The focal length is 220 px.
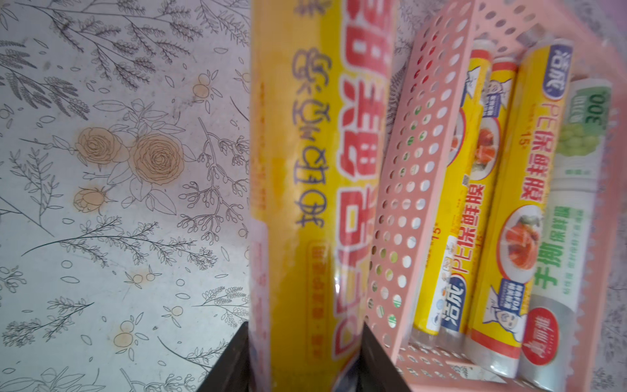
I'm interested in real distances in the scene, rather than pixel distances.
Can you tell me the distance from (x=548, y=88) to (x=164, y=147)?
361mm

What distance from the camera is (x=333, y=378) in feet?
0.20

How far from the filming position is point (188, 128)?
18.7cm

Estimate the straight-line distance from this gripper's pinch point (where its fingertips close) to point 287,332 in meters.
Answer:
0.04

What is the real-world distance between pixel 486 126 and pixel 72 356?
16.75 inches

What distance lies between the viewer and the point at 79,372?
16.7 cm

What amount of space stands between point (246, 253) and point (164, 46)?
0.584ft

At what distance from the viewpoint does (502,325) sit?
0.20m

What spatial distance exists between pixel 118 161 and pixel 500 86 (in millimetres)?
378

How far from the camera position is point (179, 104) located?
0.18 meters

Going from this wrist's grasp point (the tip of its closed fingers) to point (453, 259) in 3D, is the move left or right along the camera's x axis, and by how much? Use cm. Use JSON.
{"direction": "right", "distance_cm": 15.4}

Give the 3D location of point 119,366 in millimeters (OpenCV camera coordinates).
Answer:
(-149, 122, 174)

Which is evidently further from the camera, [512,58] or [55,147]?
[512,58]

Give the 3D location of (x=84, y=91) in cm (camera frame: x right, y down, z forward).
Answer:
(-16.9, -8.0, 16.7)

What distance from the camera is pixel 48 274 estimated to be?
0.16 metres

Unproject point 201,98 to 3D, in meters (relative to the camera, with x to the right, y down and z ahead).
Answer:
(-0.091, -0.085, 0.190)

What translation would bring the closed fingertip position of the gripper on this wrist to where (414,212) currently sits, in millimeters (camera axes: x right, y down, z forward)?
(90, -42, 87)

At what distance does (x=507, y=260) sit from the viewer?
0.21 meters

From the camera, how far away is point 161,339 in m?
0.18

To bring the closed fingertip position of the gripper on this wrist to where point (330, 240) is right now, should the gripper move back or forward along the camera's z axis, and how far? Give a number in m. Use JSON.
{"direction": "back", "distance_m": 0.044}

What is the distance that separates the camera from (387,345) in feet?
0.54

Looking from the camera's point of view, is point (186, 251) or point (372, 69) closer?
point (372, 69)

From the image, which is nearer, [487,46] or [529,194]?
[529,194]

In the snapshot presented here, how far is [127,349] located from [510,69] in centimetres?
44.6

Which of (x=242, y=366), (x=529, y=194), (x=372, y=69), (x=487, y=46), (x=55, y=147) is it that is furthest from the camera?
(x=487, y=46)

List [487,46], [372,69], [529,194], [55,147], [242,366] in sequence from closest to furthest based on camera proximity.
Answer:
[372,69] → [242,366] → [55,147] → [529,194] → [487,46]

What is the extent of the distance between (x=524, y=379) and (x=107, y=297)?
15.24 inches
